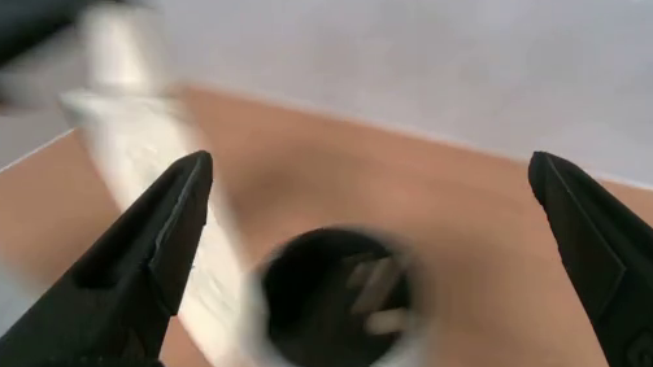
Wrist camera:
Query: How far off is the spot at (342, 110) from whoever took this picture (cm)? Leave out the unit.
Result: 89.9
Query: Could you estimate how much farther the spot at (221, 57) is from the camera than the spot at (436, 74) (cm)? Leave out the unit.
Result: 30.1
Query: Is the spot at (603, 169) nearer the camera than the spot at (617, 44) is? (yes/no)
Result: no
Query: I'd like the distance from the camera to the spot at (365, 55). Give it in cm. Leave out the unit.
Result: 76.9
